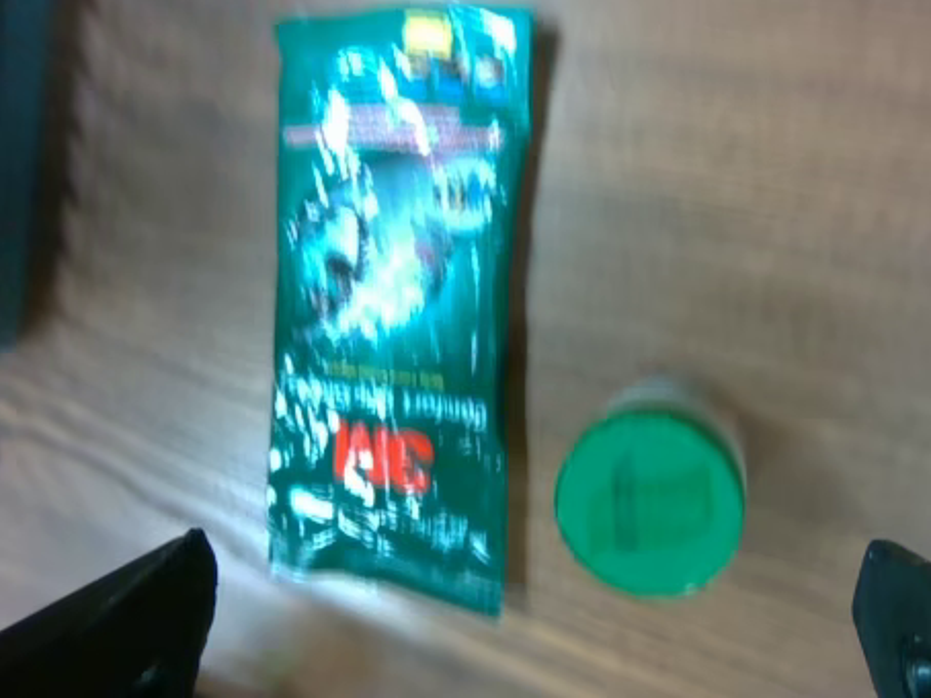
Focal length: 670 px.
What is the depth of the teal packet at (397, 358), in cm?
32.9
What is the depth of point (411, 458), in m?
0.329
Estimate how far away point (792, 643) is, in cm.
30.2
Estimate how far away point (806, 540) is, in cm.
29.5
